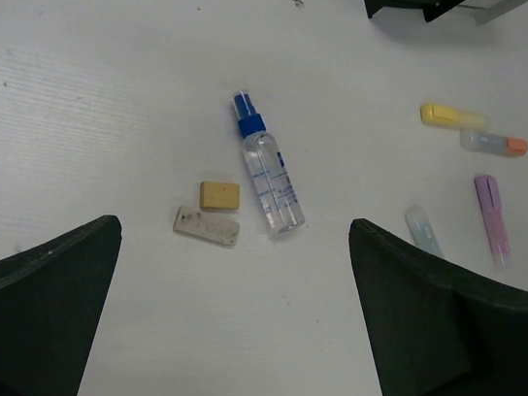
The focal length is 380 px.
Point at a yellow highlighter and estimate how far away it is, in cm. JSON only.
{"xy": [435, 115], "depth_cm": 44.5}
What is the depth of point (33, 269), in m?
0.091
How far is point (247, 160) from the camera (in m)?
0.340
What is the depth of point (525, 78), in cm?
56.3
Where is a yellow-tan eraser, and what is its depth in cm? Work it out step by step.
Position in the image: (218, 195)
Opposite edges: (200, 195), (239, 195)
Size in the image = 239 - 200 = 39 px
Real size ≈ 3.4 cm
Depth = focal length * real size / size in the image = 380 * 3.4 / 39 = 33.1 cm
